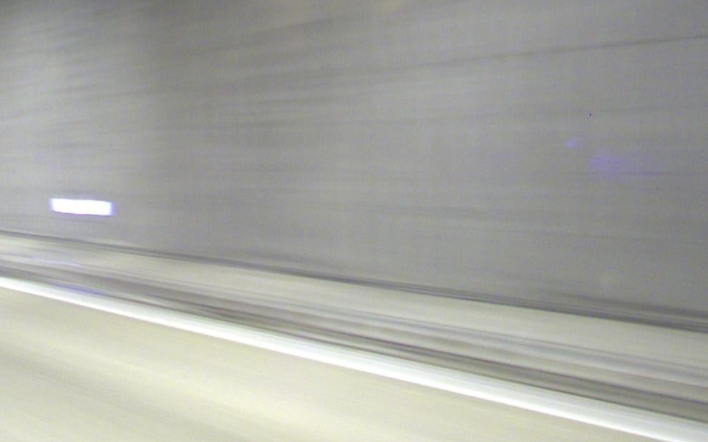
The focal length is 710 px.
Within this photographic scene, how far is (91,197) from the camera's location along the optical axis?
9488 mm

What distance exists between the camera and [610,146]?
5.69 m

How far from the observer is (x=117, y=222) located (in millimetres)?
9167

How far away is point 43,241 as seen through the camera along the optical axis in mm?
10151

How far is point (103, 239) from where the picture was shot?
370 inches

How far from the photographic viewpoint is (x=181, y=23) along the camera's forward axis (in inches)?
318
